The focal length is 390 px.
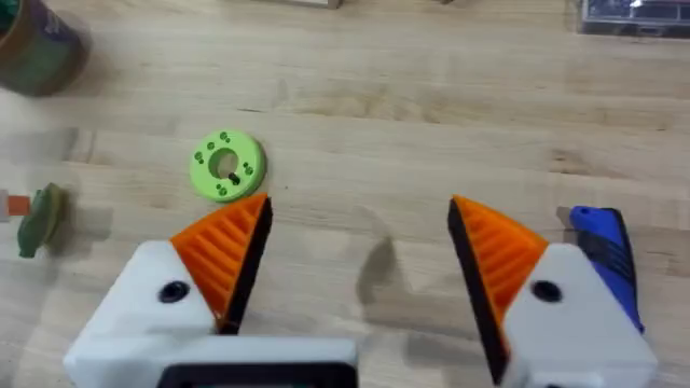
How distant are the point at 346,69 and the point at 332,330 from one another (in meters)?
0.303

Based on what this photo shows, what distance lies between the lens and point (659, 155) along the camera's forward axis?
0.399 metres

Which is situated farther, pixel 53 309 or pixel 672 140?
pixel 53 309

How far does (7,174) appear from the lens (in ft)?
1.752

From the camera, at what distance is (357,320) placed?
0.413m

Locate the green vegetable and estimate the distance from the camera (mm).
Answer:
(40, 219), 474 mm

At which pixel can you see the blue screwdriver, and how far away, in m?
[604,243], 0.357 m

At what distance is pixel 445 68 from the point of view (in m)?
0.461

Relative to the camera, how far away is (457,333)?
39.4 cm

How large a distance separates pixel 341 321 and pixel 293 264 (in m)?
0.080

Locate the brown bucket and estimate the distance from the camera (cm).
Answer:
(37, 49), 49.3 cm

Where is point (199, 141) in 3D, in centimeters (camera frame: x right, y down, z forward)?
(-18.8, -5.8, 49.5)

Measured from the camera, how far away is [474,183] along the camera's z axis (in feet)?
1.393

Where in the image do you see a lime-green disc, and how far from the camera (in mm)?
(225, 165), 477 mm

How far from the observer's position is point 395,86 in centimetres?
46.7

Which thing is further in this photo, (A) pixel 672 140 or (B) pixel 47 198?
(B) pixel 47 198

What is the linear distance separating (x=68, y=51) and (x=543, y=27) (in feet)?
2.007

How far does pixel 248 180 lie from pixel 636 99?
42.8 centimetres

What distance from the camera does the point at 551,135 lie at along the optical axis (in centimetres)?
42.3

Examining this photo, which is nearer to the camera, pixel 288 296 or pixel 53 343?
pixel 288 296

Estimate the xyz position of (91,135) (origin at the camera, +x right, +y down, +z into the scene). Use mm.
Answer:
(-345, -70, 526)
